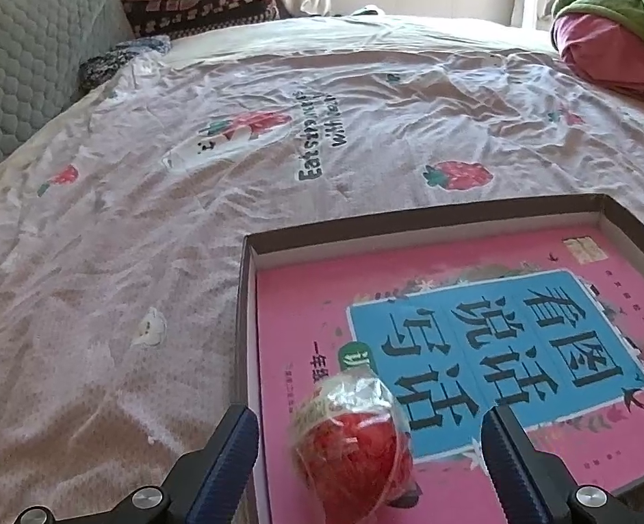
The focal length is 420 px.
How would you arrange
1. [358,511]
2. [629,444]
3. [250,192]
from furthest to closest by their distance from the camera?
1. [250,192]
2. [629,444]
3. [358,511]

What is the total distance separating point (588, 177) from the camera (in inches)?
15.60

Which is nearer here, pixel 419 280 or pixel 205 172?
pixel 419 280

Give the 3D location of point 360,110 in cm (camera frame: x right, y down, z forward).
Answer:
(4.7, -20.1, 53.5)

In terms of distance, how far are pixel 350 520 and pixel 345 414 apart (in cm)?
4.3

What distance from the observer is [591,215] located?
1.024 ft

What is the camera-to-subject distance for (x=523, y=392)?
202mm

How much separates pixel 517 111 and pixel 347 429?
1.809 ft

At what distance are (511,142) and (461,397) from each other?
374 millimetres

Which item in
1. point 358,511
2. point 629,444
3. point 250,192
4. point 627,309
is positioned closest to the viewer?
point 358,511

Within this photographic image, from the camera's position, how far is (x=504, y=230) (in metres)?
0.31

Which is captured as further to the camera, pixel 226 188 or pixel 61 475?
pixel 226 188

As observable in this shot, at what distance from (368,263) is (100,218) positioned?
265 mm

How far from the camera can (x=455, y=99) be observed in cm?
56.7

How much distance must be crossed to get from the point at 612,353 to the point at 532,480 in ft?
0.65

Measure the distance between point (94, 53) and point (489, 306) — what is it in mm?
1394

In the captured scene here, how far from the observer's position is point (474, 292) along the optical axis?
10.57 inches

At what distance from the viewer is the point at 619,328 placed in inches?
8.94

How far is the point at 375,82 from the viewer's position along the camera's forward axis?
2.043 ft

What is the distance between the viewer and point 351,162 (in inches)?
16.80

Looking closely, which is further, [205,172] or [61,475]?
[205,172]

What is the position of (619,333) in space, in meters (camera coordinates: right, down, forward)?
(0.194, 0.043, 0.224)

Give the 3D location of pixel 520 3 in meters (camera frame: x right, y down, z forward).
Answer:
(1.306, -1.869, 2.325)
